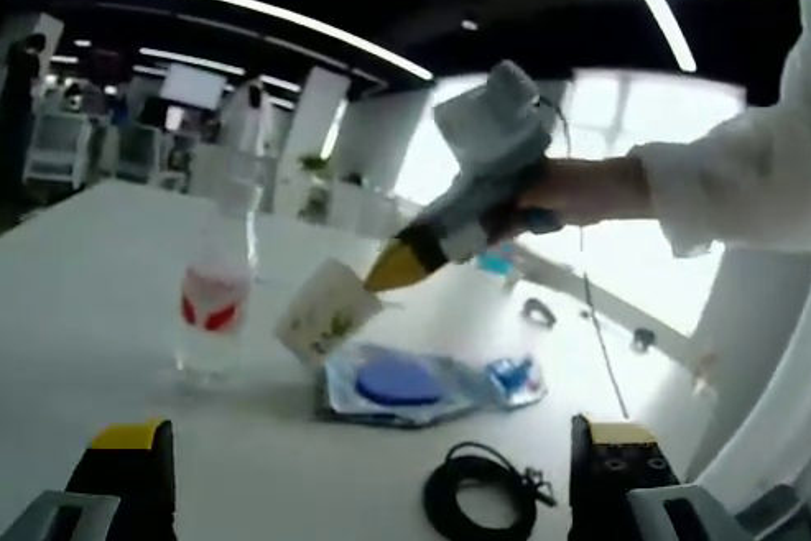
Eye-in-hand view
How much jaw opening does the white paper cup require?
A: 5 cm
B: 20 cm
C: 8 cm
D: 13 cm
-> A: 5 cm
What's your best estimate of how long the white paper cup is?
A: 62 cm
B: 8 cm
C: 32 cm
D: 16 cm
-> B: 8 cm
